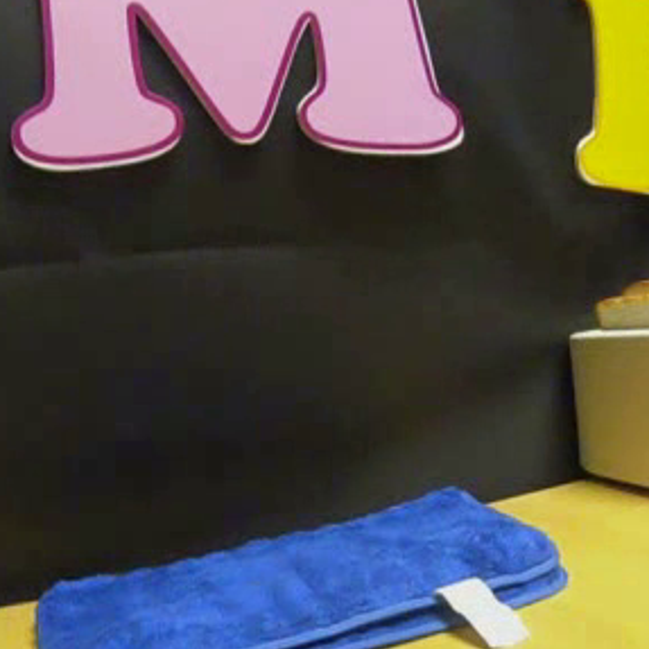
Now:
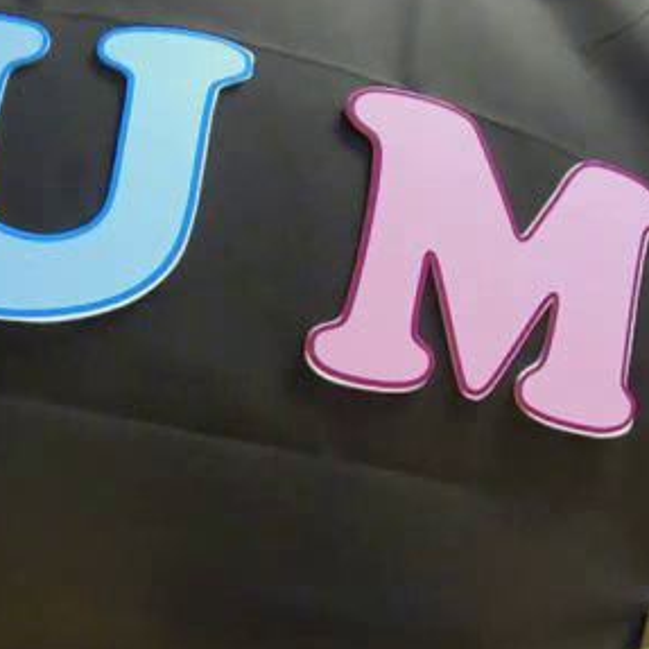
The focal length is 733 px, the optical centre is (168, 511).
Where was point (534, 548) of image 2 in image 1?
[397, 301]
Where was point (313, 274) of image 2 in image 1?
out of view
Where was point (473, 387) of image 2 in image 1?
[243, 130]
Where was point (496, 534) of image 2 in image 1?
[341, 296]
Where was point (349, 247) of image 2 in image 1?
[30, 29]
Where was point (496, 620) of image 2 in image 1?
[383, 398]
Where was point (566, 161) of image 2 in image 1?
out of view
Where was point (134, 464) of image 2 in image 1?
out of view
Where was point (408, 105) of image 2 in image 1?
out of view
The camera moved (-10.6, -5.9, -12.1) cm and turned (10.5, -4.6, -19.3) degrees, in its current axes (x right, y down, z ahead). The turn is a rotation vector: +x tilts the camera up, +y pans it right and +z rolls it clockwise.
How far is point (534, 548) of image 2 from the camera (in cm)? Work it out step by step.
Match in image 1: (397, 301)
Lens distortion: too large to triangulate
Depth by eye ≈ 70.2 cm
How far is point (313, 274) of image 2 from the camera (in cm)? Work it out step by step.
Match in image 1: out of view, so can't triangulate
Depth by eye ≈ 62.0 cm
